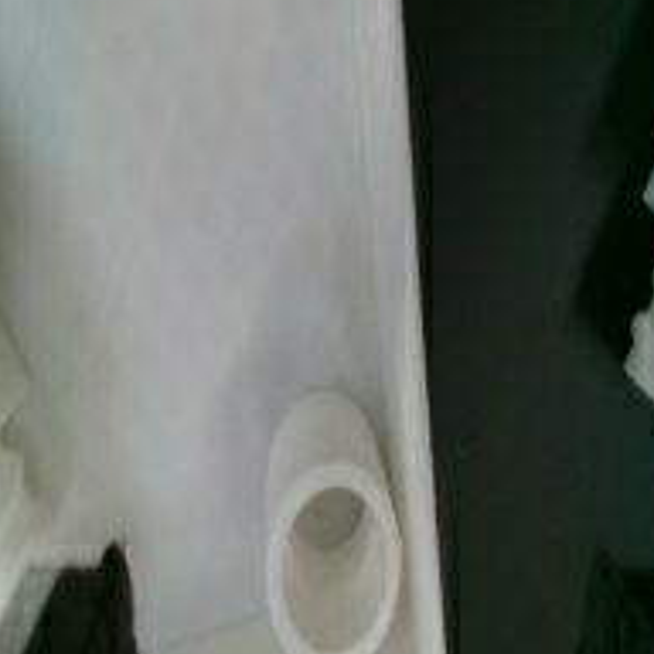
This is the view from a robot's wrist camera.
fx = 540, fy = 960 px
true distance the spot at pixel (161, 447) to the round corner socket at (335, 533): 51 millimeters
true distance the spot at pixel (131, 458) to the spot at pixel (458, 178): 100 millimeters
true distance the spot at pixel (1, 192) to the spot at pixel (495, 250): 130 millimeters
true distance the spot at pixel (529, 100) to the spot at pixel (420, 73): 30 millimeters
the spot at pixel (161, 447) camera distance: 151 millimeters
the spot at pixel (458, 178) distance from lens: 147 millimeters
the round corner socket at (335, 533) z distance from camera: 157 millimeters
